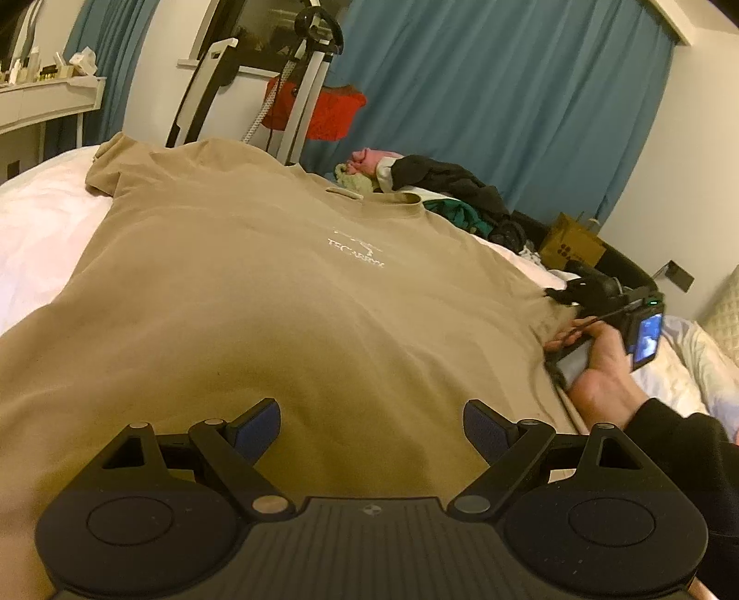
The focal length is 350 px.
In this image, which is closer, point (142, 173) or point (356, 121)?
point (142, 173)

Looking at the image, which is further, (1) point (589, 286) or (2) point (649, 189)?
(2) point (649, 189)

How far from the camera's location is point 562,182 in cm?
150.7

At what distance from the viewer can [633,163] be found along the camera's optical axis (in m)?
1.407

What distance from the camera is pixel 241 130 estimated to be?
51.10 inches

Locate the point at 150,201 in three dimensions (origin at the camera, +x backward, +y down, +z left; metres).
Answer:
(-0.257, -0.110, 0.202)

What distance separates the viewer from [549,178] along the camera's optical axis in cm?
149.4

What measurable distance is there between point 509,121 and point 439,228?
1294mm

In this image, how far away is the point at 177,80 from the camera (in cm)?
111.7

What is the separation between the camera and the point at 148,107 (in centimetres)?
115.2

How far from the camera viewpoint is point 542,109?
1280mm

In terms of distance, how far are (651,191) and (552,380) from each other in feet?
6.144

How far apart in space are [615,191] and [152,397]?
2.214m

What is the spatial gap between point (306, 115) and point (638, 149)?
1.830 meters

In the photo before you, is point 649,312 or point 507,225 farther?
point 507,225

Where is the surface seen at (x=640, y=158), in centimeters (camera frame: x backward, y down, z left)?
(-136.9, -95.5, -157.4)

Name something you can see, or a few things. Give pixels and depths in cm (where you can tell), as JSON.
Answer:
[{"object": "tan T-shirt", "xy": [258, 286]}, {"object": "white bed", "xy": [41, 222]}, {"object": "teal curtain", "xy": [484, 93], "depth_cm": 123.1}]

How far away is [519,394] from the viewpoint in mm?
259
